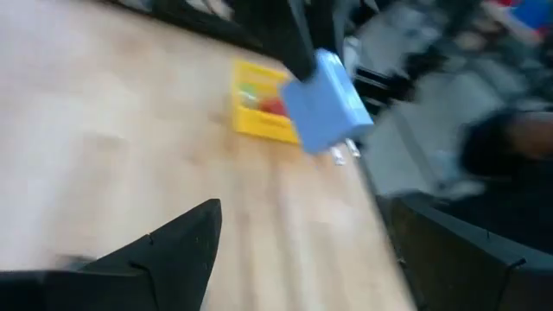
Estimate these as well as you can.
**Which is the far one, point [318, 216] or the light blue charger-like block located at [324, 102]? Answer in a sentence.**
That's point [318, 216].

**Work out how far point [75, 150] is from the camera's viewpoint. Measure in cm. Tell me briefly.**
Looks like 29.6 cm.

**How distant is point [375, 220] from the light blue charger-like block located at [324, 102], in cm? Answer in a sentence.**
That's roughly 31.2 cm.

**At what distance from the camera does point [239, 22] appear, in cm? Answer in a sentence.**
It's about 19.5 cm away.

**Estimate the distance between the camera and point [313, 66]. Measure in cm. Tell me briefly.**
Looks like 17.6 cm.

